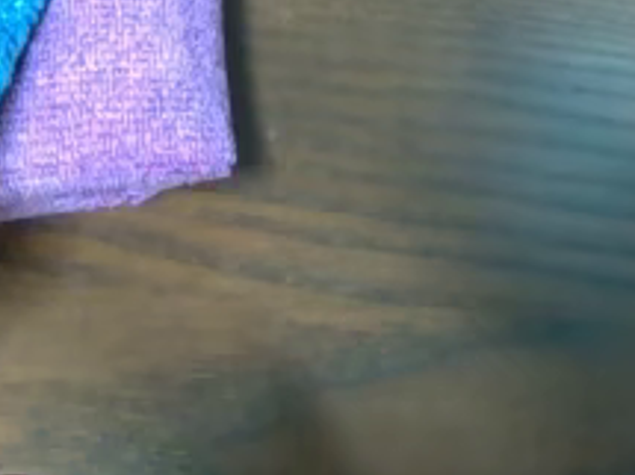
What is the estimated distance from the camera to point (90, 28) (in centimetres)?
17.9

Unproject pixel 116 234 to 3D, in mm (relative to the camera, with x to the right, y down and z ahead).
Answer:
(-38, -1, 197)

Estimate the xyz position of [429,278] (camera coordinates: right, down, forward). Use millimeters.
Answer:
(22, 8, 188)

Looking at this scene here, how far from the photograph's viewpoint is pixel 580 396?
177 mm

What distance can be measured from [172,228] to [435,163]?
2.13 inches

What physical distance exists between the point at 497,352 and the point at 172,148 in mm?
71

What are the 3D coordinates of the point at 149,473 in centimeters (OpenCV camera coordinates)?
(-2.8, 4.1, 17.8)

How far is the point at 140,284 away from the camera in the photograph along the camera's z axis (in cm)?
19.3

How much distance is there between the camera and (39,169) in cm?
17.5

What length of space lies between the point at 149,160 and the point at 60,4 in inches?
1.31

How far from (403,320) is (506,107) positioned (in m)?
0.053

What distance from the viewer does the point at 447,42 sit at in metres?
0.210

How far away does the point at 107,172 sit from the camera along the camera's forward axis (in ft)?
0.581

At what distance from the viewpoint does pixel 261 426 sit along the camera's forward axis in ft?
0.591

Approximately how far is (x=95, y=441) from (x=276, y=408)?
0.032 meters

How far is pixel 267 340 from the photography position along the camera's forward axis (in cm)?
18.6

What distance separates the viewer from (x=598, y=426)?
174 millimetres

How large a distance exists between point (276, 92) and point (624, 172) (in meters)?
0.076
